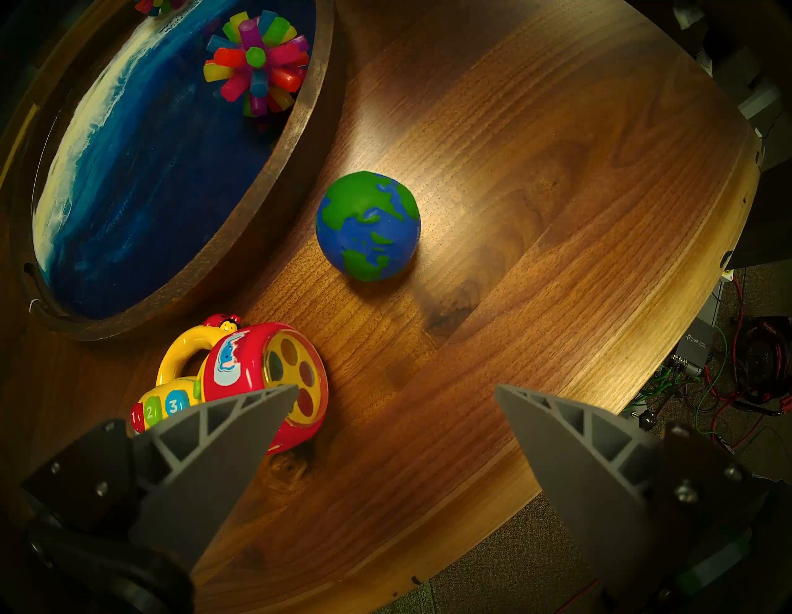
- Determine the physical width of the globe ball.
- 0.060 m
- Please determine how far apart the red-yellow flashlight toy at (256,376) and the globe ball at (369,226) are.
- 0.096 m
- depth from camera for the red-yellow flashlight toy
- 0.147 m
